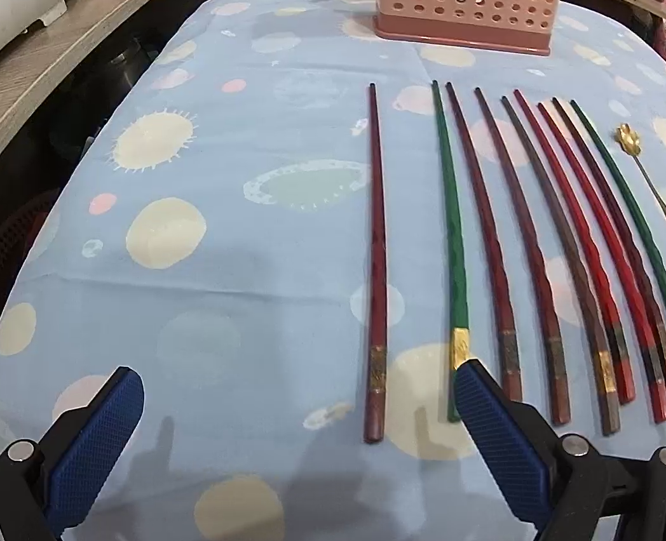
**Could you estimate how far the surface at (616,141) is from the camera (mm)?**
240 millimeters

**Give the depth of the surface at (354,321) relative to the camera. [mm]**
173 millimeters

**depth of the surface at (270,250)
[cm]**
19.3 centimeters

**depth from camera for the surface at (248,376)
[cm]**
16.0 centimeters

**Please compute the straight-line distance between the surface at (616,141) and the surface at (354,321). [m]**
0.261 meters

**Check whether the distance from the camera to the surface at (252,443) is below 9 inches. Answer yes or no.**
yes

